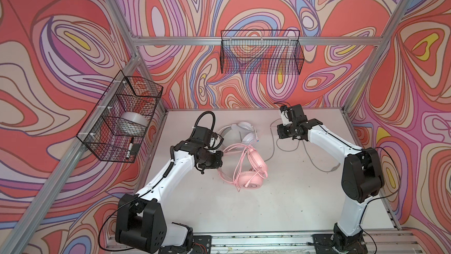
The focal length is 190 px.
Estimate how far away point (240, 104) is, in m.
1.268
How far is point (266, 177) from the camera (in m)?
0.725
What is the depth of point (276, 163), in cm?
98.9
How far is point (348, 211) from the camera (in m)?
0.596
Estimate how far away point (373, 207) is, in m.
0.846
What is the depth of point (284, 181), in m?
0.928
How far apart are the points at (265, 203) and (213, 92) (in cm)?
71.6
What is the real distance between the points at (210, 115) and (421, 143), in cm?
81.8
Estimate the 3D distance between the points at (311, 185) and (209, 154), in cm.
51.7
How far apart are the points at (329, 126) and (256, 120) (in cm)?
44.5
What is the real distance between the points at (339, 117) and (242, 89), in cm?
64.4
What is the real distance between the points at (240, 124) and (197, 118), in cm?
39.6
